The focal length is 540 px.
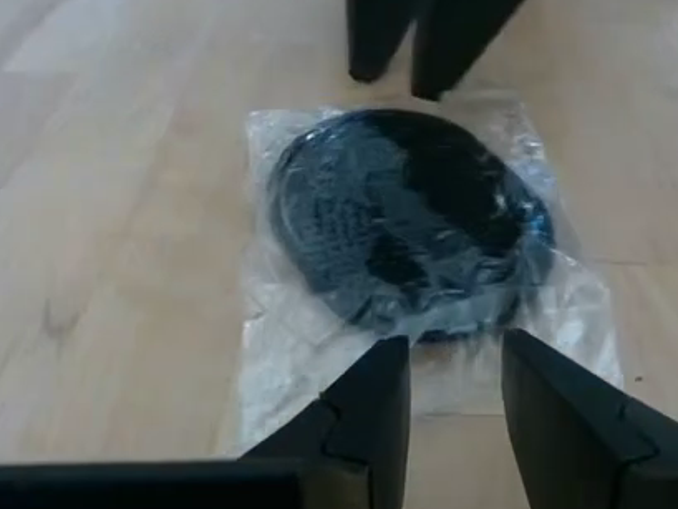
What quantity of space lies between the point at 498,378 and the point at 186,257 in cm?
9.2

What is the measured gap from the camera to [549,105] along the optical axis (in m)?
0.178

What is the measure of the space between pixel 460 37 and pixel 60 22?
0.179 m

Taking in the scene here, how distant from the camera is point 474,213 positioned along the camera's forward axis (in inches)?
5.98

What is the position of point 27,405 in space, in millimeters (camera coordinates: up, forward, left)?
(-36, 138, 74)

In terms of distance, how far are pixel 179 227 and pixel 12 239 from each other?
0.163 ft

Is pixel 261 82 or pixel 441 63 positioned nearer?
pixel 441 63

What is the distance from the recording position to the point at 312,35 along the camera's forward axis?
0.216 m

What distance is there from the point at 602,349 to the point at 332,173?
0.092m

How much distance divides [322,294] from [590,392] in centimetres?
8.1

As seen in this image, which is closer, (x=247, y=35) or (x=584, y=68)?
(x=584, y=68)

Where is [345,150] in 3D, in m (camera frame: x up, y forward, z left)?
(0.033, 0.172, -0.003)

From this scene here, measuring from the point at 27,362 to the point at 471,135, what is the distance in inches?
5.51

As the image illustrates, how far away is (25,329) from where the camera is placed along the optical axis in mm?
151

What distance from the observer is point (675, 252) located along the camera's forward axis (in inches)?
5.46

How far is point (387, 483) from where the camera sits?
0.073 m

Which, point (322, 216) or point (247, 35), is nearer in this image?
point (322, 216)

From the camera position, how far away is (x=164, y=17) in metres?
0.233

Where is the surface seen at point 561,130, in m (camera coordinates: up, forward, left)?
(0.041, 0.171, -0.074)

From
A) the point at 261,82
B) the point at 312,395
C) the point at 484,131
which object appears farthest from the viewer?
the point at 261,82

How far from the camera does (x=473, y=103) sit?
183 millimetres

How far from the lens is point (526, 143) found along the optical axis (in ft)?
0.556

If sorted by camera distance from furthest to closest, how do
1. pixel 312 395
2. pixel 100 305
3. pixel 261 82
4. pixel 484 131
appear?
pixel 261 82
pixel 484 131
pixel 100 305
pixel 312 395
